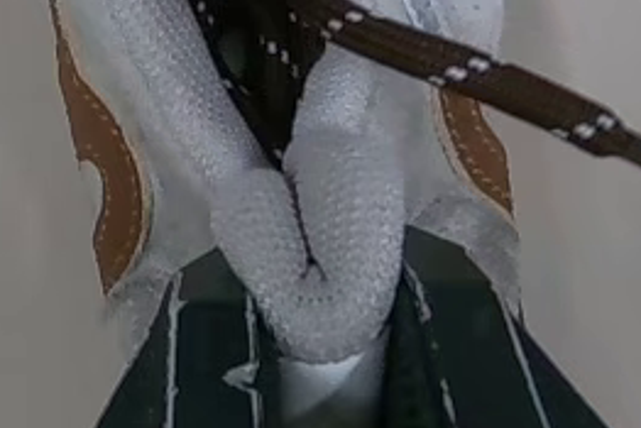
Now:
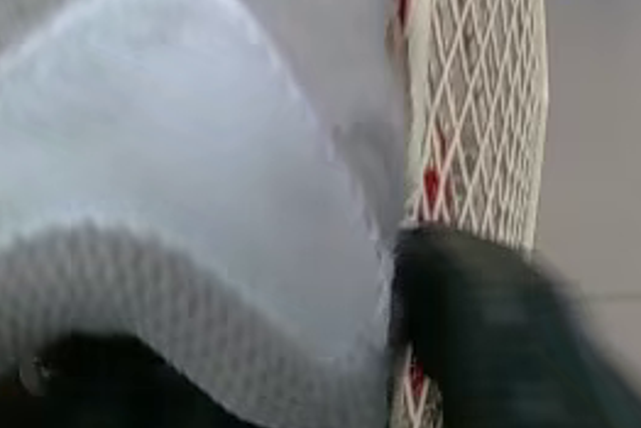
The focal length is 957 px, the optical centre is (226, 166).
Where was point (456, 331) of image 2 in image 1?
on the gripper
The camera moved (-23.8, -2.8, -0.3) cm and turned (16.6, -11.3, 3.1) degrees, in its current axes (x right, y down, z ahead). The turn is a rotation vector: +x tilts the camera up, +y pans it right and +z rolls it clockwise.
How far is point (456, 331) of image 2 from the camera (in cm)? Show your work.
In image 1: it moves with the camera, so can't triangulate
Estimated depth ≈ 7.6 cm
